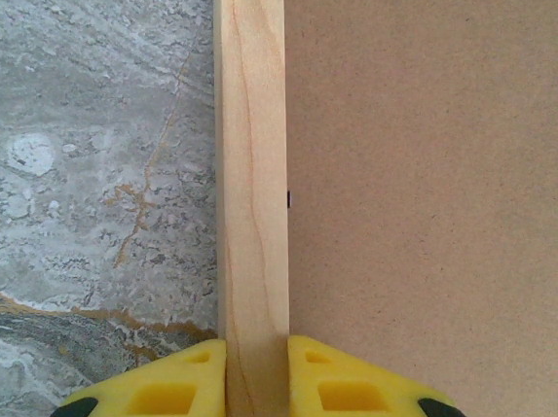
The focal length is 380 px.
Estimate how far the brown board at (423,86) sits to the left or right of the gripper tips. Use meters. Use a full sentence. To line the gripper up with the brown board at (423,86), it needs to move 0.049 meters to the right.
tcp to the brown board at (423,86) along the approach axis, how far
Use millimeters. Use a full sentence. Along the tool axis, the brown board at (423,86) sits beyond the tool tip by 51 millimeters.
